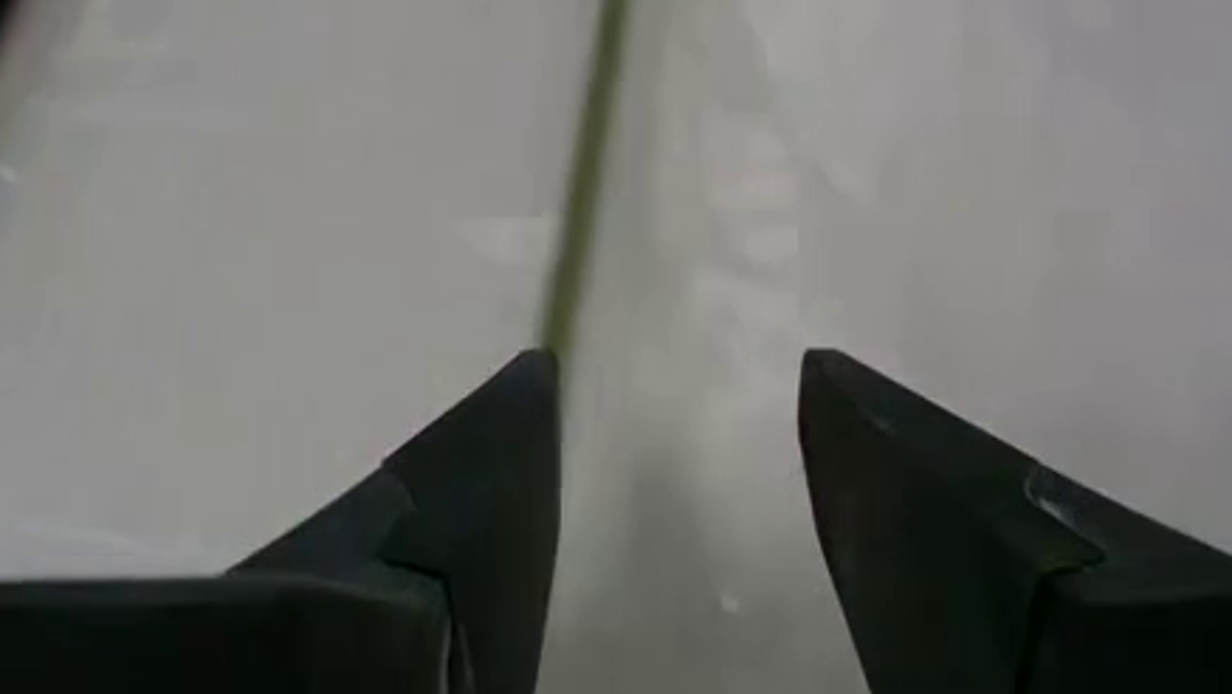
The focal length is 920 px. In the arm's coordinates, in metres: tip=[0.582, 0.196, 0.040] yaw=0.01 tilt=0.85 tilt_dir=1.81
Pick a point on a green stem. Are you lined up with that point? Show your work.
Green stem: at (593, 119)
Going straight down, the gripper lands at: (715, 454)
Error right in the image ≈ -0.017 m
Error up in the image ≈ 0.059 m
Image right, in the arm's axes = (cos(yaw), sin(yaw)) = (cos(0.01), sin(0.01)) = (1.000, 0.010)
Image up, in the arm's axes = (-sin(yaw), cos(yaw)) = (-0.010, 1.000)
Move = error right * image right + error up * image up = -0.017 * (1.000, 0.010) + 0.059 * (-0.010, 1.000) = (-0.018, 0.059) m
Goal = tip + move = (0.582, 0.196) + (-0.018, 0.059) = (0.564, 0.255) m
Distance to move = sqrt((-0.018)^2 + 0.059^2) = 0.062 m
Lined up (within 0.02 m)? 0.062 >= 0.02, so no
